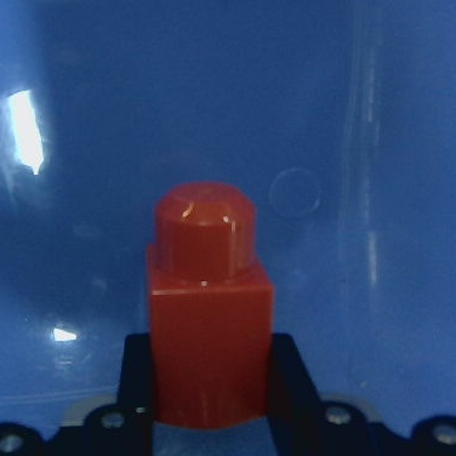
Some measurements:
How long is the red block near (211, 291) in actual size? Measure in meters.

0.06 m

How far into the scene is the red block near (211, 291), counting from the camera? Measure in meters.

0.14 m

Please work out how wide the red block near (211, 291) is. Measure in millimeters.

30 mm

